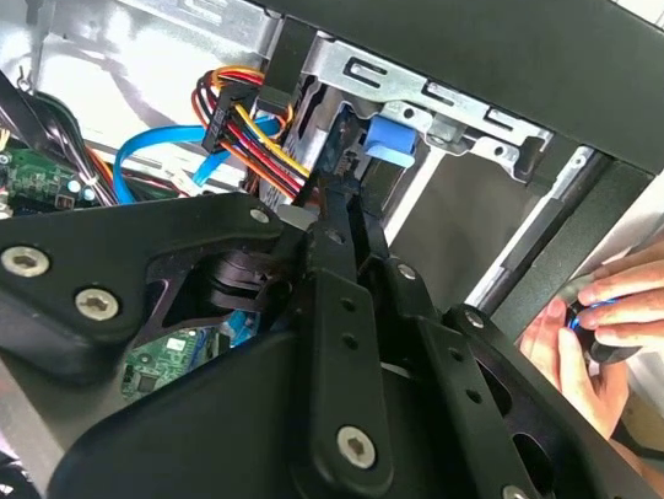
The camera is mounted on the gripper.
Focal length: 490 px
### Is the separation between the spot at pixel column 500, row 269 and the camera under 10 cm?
no

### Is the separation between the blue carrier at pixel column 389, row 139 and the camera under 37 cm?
yes

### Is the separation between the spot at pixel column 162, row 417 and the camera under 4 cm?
no

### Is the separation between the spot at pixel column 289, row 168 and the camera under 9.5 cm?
no

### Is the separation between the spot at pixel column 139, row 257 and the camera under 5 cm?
no

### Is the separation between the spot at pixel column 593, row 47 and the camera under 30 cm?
yes

